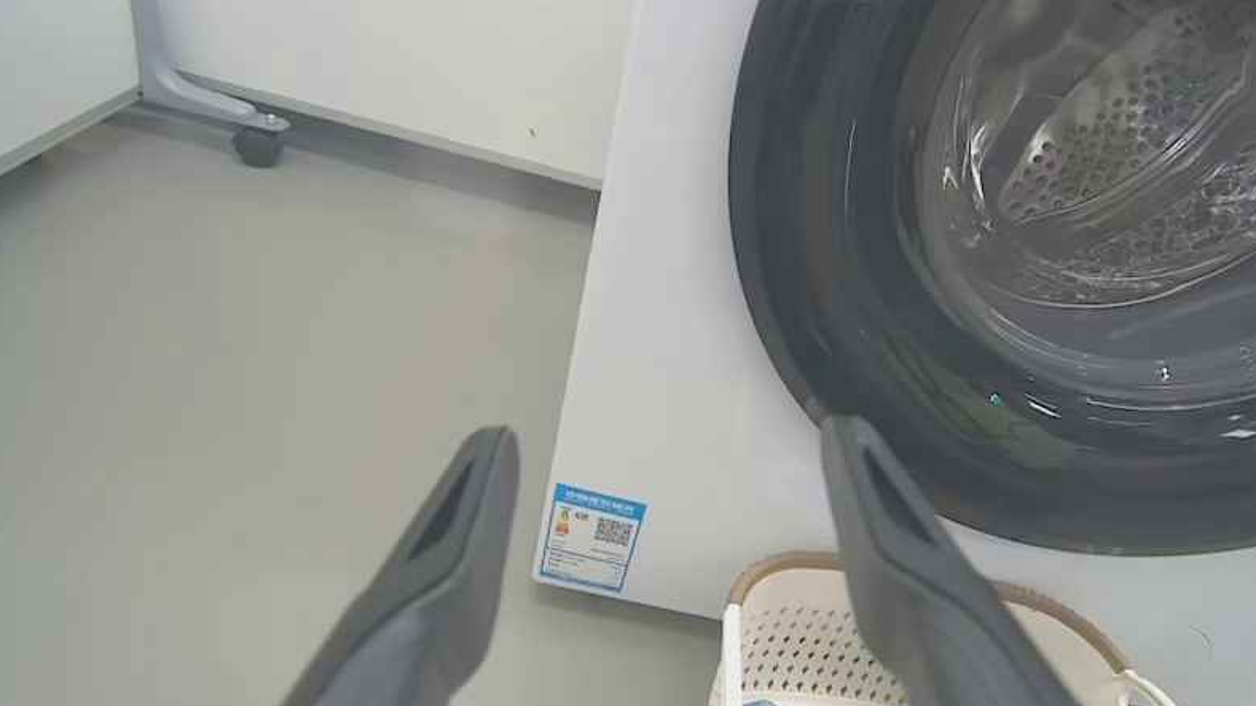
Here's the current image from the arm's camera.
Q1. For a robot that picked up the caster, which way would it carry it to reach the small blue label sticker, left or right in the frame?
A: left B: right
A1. B

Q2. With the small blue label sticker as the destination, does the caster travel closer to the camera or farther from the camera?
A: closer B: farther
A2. A

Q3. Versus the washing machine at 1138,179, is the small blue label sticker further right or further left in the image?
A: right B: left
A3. B

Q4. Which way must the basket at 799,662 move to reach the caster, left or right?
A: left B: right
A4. A

